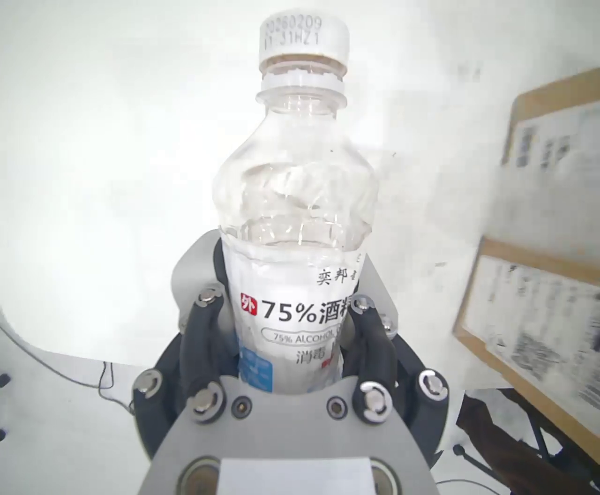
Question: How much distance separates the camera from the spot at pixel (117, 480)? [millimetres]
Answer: 1055 millimetres

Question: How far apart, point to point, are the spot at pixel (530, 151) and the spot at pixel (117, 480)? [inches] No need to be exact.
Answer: 77 inches

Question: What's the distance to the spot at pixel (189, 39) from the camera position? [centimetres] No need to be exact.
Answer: 16 centimetres

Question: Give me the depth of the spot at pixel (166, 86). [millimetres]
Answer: 164 millimetres

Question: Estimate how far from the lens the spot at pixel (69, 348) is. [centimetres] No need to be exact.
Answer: 21 centimetres

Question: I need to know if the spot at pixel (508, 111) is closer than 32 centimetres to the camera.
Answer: Yes

